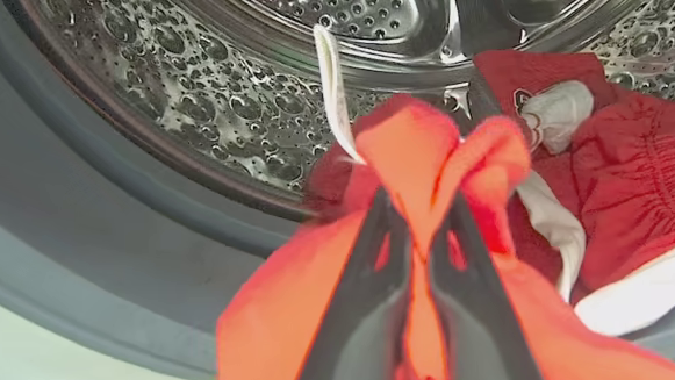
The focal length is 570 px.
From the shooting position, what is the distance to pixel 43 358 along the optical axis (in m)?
0.178

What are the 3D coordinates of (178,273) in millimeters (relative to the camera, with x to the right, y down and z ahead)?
(-47, 25, 184)

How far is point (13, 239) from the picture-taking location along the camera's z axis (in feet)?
0.517

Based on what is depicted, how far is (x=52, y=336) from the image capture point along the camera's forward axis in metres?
0.169

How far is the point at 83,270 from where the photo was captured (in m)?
0.168

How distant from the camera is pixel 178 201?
0.673ft

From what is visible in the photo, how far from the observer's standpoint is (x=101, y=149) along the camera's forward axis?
19.5 centimetres

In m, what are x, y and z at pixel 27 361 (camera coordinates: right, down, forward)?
(-0.088, 0.049, 0.180)

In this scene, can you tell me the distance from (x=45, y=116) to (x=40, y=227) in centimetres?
3.8

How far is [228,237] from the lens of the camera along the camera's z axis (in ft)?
0.660

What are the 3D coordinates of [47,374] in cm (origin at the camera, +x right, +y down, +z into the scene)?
(-8.5, 5.4, 18.5)

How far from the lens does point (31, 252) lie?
16.0cm

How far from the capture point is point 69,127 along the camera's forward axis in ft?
0.621
